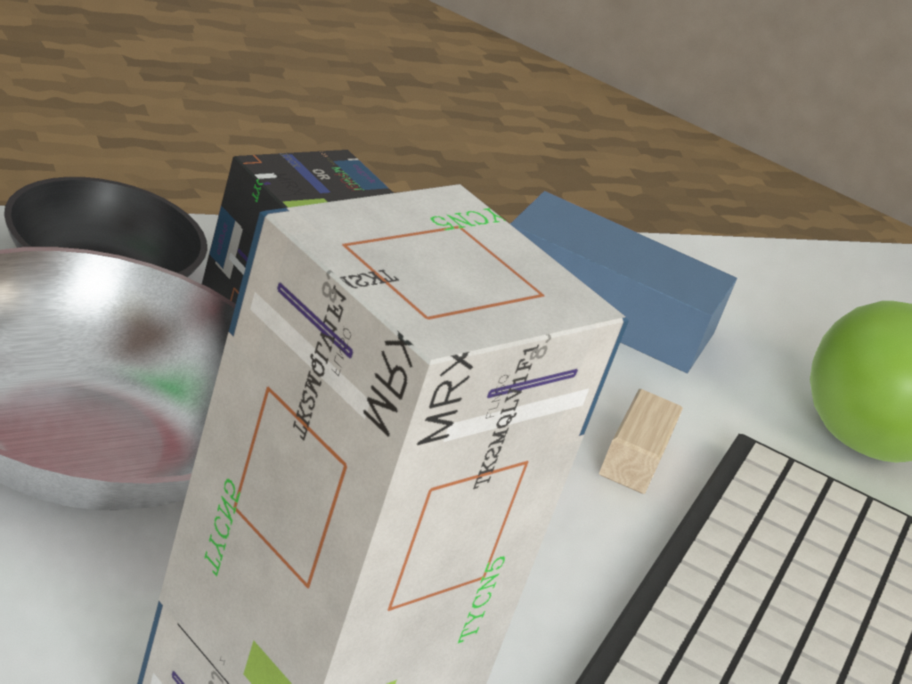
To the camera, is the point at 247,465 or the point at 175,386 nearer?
the point at 247,465

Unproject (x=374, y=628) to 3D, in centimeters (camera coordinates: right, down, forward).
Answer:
(-2.2, 7.6, 48.3)

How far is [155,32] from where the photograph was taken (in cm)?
294.5

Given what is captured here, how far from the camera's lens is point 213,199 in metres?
2.527

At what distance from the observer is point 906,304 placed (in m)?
0.856

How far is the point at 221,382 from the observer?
0.496m

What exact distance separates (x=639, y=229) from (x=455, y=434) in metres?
2.408

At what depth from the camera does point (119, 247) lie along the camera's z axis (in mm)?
827

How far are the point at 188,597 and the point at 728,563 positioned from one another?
28.0 cm

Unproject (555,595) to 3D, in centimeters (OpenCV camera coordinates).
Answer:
(3.9, 9.9, 70.8)

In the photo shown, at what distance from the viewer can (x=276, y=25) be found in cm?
311.2

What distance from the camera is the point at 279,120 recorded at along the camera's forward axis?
9.185ft

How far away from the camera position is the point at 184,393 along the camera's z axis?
73.4cm

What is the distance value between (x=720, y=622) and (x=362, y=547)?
27.1 cm

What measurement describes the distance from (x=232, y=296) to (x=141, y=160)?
5.990 ft

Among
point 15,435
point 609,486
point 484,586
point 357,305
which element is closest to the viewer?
point 357,305

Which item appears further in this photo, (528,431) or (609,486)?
(609,486)
